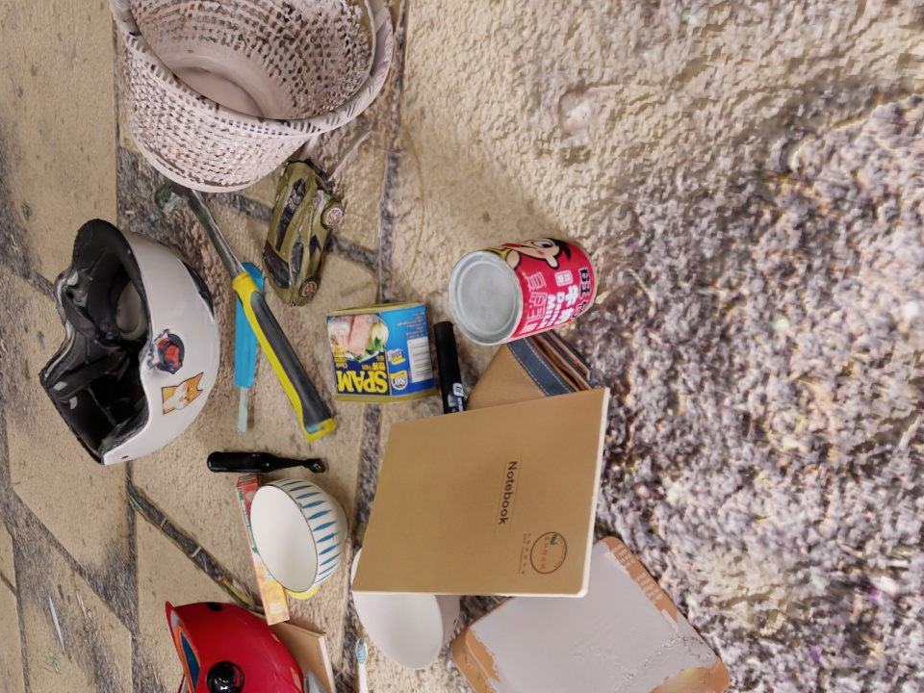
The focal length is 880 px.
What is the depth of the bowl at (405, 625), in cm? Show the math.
Edges: (354, 607), (459, 607)
Real span ≈ 9.6 cm
Apparent span = 459 - 354 = 105 px
Distance = focal length × real span / apparent span = 880 × 9.6 / 105 = 80.5 cm
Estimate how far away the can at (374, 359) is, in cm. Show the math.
Edges: (332, 360), (431, 347)
Real span ≈ 8.9 cm
Apparent span = √((431 - 332)² + (360 - 347)²) = 100 px
Distance = focal length × real span / apparent span = 880 × 8.9 / 100 = 78.3 cm
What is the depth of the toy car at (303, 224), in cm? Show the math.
Edges: (316, 166), (287, 305)
Real span ≈ 13.7 cm
Apparent span = √((316 - 287)² + (305 - 166)²) = 142 px
Distance = focal length × real span / apparent span = 880 × 13.7 / 142 = 84.9 cm
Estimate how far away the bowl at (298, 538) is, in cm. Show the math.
Edges: (298, 479), (299, 598)
Real span ≈ 12.4 cm
Apparent span = √((299 - 298)² + (598 - 479)²) = 119 px
Distance = focal length × real span / apparent span = 880 × 12.4 / 119 = 91.7 cm
